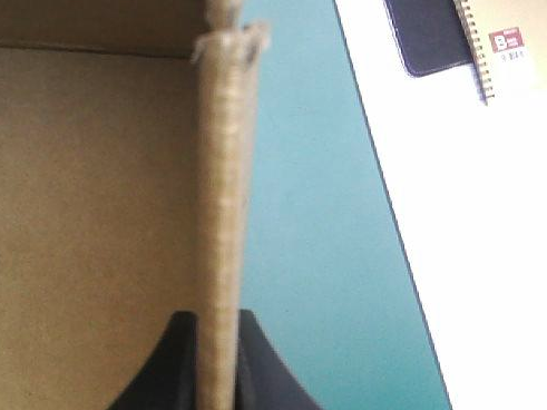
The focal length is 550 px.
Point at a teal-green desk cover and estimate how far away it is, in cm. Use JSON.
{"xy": [328, 288], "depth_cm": 33.1}
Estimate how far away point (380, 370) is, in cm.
33.1
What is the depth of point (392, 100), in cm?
35.5
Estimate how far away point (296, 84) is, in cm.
33.8
